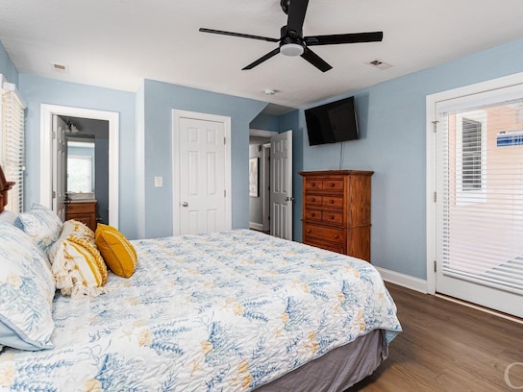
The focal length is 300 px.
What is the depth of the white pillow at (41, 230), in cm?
180.5
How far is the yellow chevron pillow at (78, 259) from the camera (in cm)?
152.0
